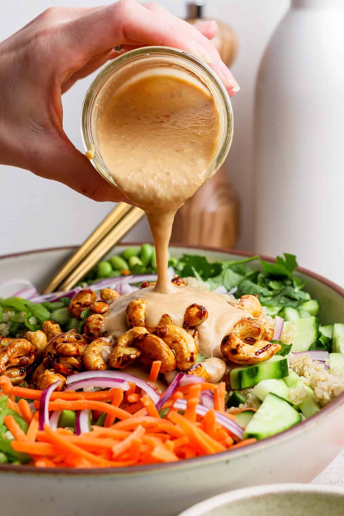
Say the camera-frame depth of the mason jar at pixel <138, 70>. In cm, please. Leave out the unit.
45.1

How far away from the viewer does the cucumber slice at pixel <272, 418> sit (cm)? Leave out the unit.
40.5

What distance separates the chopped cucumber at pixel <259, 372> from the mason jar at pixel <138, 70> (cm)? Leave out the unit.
16.3

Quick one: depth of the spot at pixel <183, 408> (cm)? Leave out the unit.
40.3

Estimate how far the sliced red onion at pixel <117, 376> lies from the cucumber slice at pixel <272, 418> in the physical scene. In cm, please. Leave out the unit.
7.7

